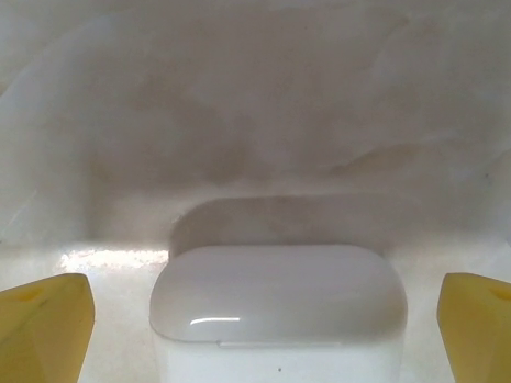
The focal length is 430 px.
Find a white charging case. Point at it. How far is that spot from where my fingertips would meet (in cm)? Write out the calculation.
Where the fingertips would meet: at (266, 295), depth ≈ 9.3 cm
White charging case: at (247, 318), depth ≈ 9.2 cm
Forward = object depth - fingertip depth = 9.2 - 9.3 = -0.1 cm
Right of the fingertips ≈ -0.4 cm
Down from the fingertips ≈ 0.5 cm
Distance = sqrt(forward^2 + right^2 + down^2) = sqrt((-0.1)^2 + (-0.4)^2 + 0.5^2) = 0.6 cm
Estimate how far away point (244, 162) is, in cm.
10.4
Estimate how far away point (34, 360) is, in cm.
7.3
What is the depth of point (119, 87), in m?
0.099
